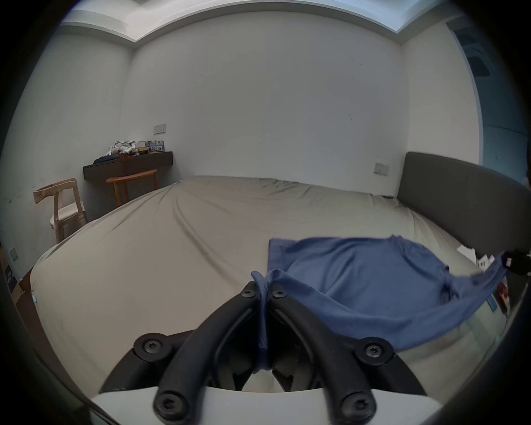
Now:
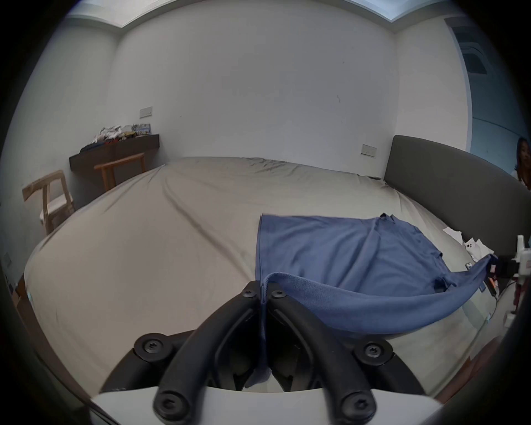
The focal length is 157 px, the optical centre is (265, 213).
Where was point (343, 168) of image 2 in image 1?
[355, 188]
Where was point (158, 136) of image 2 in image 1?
[171, 153]
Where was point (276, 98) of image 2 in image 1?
[287, 118]
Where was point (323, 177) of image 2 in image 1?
[335, 199]
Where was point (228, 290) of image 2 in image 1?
hidden
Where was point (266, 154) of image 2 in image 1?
[278, 175]
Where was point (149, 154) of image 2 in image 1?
[162, 171]
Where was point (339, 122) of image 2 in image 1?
[351, 141]
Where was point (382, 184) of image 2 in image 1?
[396, 203]
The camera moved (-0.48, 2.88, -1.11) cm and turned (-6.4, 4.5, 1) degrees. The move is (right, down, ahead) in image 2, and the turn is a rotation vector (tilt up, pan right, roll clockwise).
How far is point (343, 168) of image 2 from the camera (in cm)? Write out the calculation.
Match in image 1: (355, 188)
Lens distortion: too large to triangulate
Depth by eye: about 131.4 cm
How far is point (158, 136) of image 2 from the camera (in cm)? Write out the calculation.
Match in image 1: (171, 153)
Lens distortion: too large to triangulate
Depth by eye: about 116.8 cm
